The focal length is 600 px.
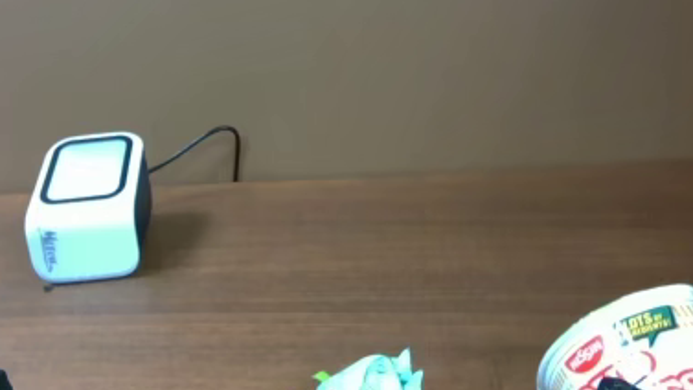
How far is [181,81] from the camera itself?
598 mm

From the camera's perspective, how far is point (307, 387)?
363 millimetres

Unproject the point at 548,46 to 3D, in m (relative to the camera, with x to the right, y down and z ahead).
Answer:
(0.193, -0.142, 0.584)

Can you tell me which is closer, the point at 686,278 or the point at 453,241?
the point at 686,278

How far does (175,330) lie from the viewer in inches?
16.46

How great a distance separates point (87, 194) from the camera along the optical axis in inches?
18.58

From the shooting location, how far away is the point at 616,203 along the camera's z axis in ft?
1.83

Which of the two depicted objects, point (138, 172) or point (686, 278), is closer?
point (686, 278)

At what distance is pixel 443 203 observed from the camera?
1.881 ft

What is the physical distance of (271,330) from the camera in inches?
16.32

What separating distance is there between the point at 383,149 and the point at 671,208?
26.9 centimetres

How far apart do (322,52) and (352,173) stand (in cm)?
13.5

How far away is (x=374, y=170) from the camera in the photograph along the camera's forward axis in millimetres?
642

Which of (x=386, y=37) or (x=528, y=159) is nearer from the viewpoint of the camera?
(x=386, y=37)

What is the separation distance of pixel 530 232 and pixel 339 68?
0.781 ft

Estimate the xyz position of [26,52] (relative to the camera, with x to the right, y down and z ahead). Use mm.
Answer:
(-328, -146, 584)

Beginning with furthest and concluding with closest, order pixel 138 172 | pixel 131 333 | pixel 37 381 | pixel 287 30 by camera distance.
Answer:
pixel 287 30 → pixel 138 172 → pixel 131 333 → pixel 37 381

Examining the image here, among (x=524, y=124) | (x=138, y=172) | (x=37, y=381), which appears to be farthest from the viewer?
(x=524, y=124)

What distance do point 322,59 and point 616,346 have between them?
402 millimetres

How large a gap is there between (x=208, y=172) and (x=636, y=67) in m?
0.44

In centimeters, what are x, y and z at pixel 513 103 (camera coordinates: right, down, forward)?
(16.6, -9.1, 61.0)

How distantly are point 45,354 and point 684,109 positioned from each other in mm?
615

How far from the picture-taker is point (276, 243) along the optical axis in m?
0.52
